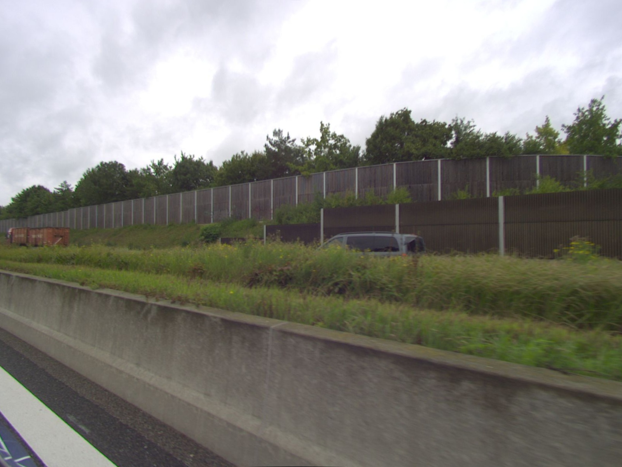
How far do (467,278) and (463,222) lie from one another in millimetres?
19864

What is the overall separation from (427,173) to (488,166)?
5070mm

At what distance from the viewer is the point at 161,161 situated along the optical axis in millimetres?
71063

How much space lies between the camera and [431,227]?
23.2 meters

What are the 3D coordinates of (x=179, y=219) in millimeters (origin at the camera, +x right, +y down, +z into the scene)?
(-20425, -2142, 59514)

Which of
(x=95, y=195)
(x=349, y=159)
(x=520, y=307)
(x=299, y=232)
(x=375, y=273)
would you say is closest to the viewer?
(x=520, y=307)

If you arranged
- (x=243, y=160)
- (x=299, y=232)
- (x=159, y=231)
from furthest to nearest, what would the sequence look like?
(x=159, y=231) → (x=243, y=160) → (x=299, y=232)

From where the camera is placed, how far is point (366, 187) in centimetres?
3863

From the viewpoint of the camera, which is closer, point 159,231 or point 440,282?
point 440,282

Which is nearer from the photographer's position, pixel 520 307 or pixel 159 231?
pixel 520 307

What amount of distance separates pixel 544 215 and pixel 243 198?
36.8m

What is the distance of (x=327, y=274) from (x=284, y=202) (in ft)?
135

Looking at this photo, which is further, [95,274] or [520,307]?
[95,274]

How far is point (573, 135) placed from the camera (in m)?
36.6

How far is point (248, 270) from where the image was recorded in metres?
5.35

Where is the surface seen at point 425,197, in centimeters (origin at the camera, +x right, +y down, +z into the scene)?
(1043, -322, 3595)

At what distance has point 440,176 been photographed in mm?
35504

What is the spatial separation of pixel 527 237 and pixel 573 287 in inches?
756

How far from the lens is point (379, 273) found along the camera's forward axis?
427 cm

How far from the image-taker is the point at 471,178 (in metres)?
34.8

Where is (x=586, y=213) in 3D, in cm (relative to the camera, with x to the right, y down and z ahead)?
(1280, -92, 1848)

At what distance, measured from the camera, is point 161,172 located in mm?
70623

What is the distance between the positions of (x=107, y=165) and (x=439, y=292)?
8663cm
